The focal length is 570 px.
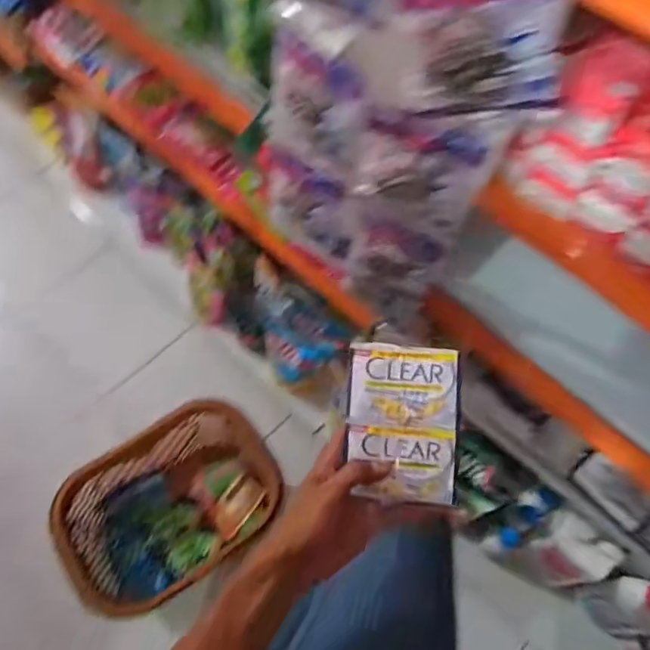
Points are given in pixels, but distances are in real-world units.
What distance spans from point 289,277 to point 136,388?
0.42 m

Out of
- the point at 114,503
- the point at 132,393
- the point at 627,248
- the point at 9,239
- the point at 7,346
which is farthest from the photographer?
the point at 9,239

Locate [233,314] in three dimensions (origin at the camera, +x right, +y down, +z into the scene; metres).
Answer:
(-0.182, -0.020, 1.128)

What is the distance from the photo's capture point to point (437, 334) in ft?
2.49

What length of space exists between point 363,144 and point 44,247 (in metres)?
1.80

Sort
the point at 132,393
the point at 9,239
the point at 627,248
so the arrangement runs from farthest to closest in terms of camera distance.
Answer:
the point at 9,239
the point at 132,393
the point at 627,248

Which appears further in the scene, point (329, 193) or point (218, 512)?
point (218, 512)

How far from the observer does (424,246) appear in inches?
21.02

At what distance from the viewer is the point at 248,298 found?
3.697ft

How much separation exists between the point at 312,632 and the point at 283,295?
560mm

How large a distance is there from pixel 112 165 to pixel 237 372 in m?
0.51

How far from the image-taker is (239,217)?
940mm

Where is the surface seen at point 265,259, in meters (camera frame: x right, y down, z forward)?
(-0.106, -0.117, 1.021)

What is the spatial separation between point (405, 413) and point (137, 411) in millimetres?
834

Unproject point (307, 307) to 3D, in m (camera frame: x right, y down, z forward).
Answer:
(-0.030, -0.031, 1.009)

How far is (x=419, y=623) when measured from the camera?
648 mm

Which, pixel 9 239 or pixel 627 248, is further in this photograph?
pixel 9 239

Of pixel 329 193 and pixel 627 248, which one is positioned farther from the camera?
pixel 329 193

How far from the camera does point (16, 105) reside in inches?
59.24

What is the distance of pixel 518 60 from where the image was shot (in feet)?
1.07

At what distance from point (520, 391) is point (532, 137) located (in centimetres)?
39.7

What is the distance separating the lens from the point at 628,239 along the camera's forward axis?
1.403 ft

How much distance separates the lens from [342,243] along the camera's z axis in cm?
59.3
